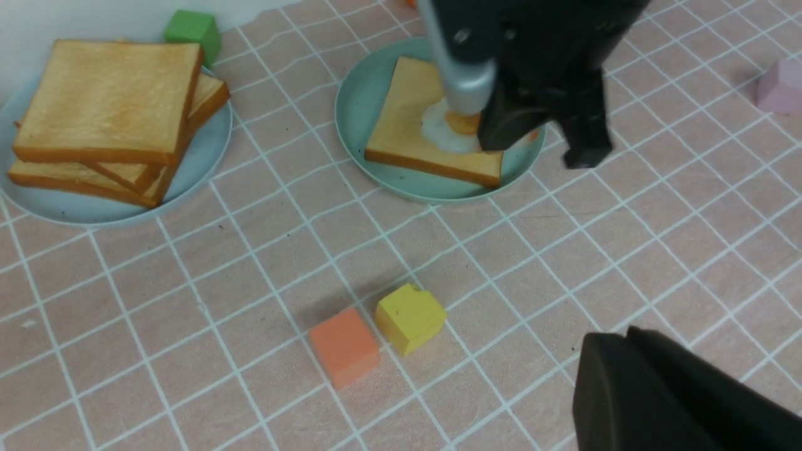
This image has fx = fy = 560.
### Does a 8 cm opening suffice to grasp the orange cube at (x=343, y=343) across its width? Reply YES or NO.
YES.

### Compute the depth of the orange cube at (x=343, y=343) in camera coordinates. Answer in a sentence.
I'd estimate 37.6 cm.

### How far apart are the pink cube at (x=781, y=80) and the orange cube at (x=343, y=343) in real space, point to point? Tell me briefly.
Looks like 49.8 cm.

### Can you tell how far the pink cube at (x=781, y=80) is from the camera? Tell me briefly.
Maybe 55.4 cm.

